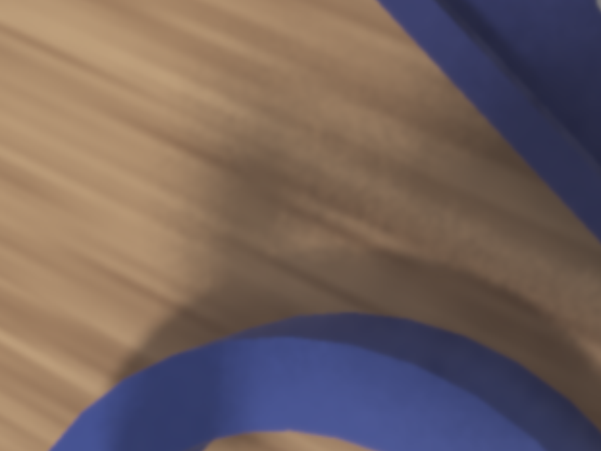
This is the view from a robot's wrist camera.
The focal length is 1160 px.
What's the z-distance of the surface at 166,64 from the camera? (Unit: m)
0.183 m.
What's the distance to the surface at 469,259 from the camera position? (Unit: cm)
16.6 cm.
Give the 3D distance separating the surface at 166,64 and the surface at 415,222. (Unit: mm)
47 mm.
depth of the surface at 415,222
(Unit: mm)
169 mm.
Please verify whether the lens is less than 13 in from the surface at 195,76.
Yep.
